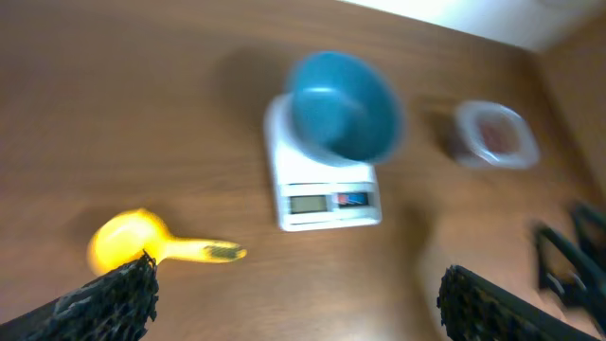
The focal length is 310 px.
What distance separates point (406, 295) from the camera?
454 mm

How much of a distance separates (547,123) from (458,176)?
0.460 meters

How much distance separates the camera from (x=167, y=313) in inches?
13.12

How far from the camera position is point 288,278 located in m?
0.399

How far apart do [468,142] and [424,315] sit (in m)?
0.316

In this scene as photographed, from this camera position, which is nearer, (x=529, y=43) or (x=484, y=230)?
(x=484, y=230)

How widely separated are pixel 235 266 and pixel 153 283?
0.984ft

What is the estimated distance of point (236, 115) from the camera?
18.71 inches

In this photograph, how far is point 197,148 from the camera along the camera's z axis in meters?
0.428

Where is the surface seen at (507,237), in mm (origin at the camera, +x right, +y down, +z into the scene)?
(393, 128, 590)

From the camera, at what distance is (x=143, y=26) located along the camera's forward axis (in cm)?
48.2

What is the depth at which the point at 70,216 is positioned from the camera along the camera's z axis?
337mm

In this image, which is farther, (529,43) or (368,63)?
(529,43)

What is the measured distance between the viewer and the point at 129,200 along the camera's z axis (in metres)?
0.367

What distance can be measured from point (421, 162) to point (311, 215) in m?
0.277

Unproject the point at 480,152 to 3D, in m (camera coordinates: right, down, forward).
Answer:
(0.321, -0.034, 0.555)

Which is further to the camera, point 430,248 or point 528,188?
point 528,188

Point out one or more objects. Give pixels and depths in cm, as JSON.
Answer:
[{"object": "yellow scoop", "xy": [128, 241], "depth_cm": 32.0}]
